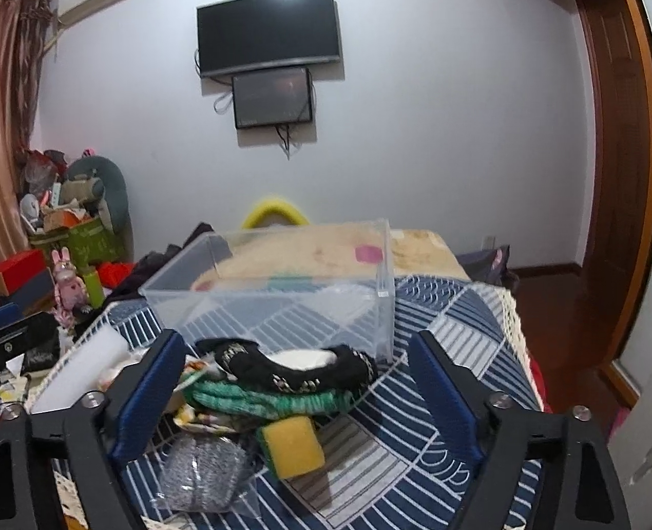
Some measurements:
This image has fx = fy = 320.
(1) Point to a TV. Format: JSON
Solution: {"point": [268, 33]}
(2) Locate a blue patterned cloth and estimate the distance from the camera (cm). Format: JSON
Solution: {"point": [398, 413], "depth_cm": 22.6}
